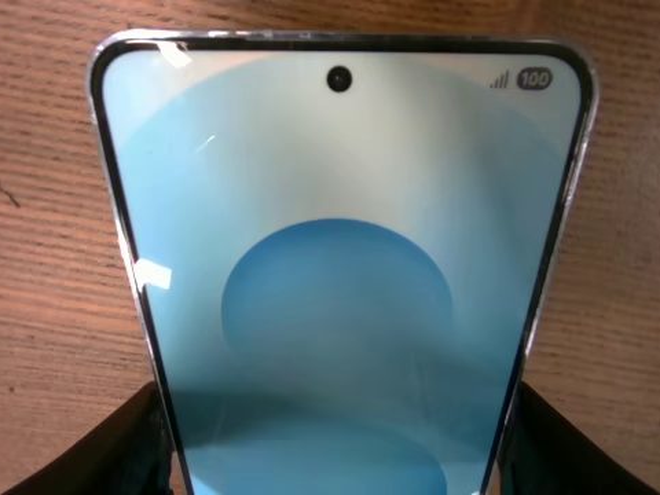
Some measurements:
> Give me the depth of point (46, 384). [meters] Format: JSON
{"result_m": 0.127}
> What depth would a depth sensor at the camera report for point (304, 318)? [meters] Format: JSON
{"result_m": 0.075}
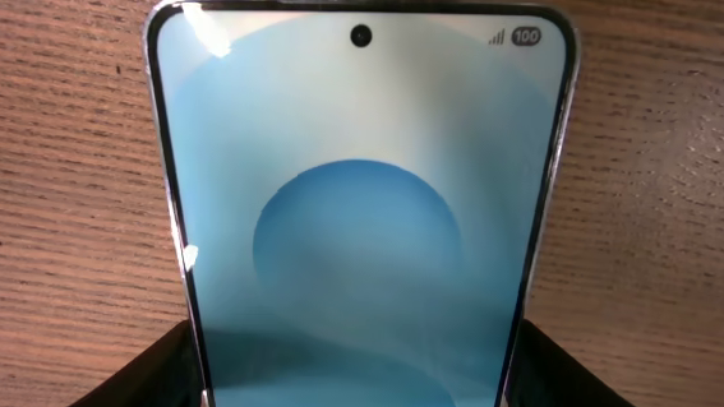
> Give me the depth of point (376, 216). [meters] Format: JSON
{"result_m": 0.072}
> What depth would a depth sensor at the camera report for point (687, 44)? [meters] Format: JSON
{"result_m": 0.075}
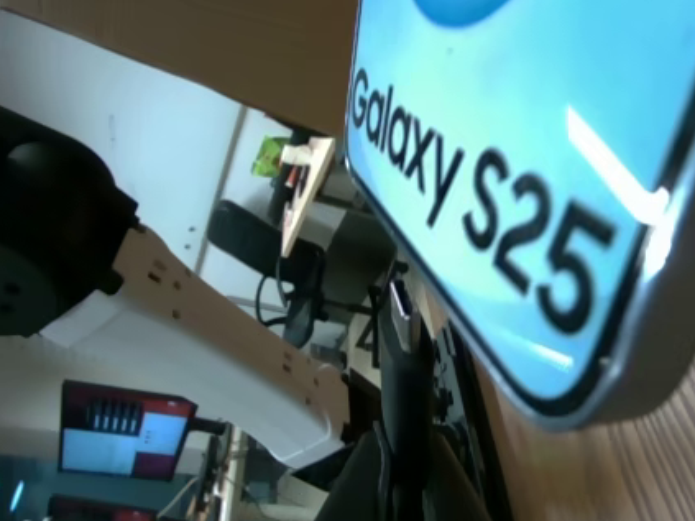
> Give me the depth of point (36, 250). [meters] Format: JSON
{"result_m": 0.240}
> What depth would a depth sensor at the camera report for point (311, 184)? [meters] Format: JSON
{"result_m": 2.085}
